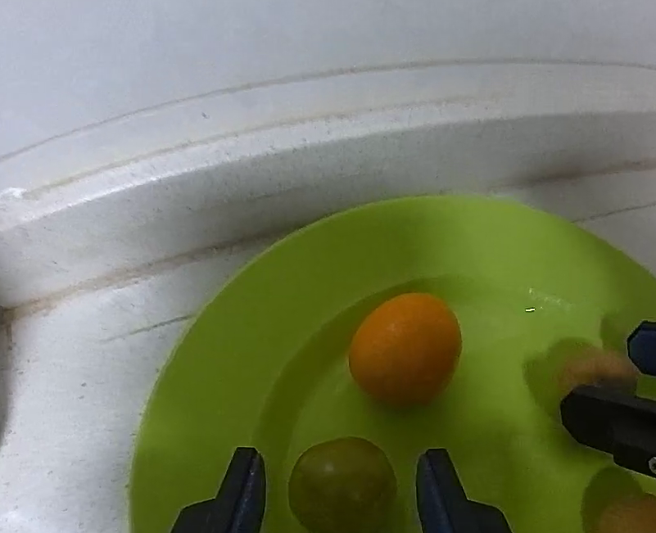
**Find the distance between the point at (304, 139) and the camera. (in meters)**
Looks like 0.181 m.

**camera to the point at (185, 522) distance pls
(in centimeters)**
Looks like 8.4 cm.

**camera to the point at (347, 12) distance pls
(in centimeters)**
15.7 cm from the camera.

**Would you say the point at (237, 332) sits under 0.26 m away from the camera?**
yep

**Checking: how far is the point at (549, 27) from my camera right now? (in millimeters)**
About 183 mm.

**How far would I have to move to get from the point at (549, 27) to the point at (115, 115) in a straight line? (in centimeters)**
Around 17.5 cm.

